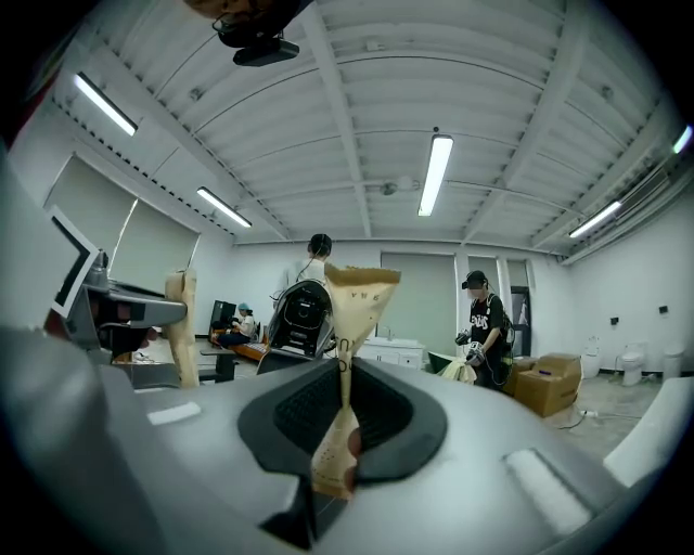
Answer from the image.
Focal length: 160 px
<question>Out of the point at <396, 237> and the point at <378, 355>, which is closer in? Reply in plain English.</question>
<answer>From the camera's viewpoint, the closer of the point at <396, 237> and the point at <378, 355> is the point at <378, 355>.</answer>
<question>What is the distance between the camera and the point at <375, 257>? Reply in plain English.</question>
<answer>The point at <375, 257> has a depth from the camera of 3.26 metres.</answer>
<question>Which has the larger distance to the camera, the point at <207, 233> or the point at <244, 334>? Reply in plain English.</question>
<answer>Between the point at <207, 233> and the point at <244, 334>, the one lying at greater depth is the point at <207, 233>.</answer>
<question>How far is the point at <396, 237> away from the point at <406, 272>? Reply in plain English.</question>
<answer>The 3D distance between the point at <396, 237> and the point at <406, 272> comes to 0.71 metres.</answer>
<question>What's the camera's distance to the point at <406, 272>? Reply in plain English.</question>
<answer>From the viewpoint of this photo, the point at <406, 272> is 3.12 metres away.</answer>
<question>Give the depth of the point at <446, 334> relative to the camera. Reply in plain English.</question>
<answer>By my estimate, the point at <446, 334> is 2.70 metres from the camera.</answer>
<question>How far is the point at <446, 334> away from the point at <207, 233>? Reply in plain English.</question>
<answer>distance from the point at <446, 334> to the point at <207, 233> is roughly 5.79 metres</answer>
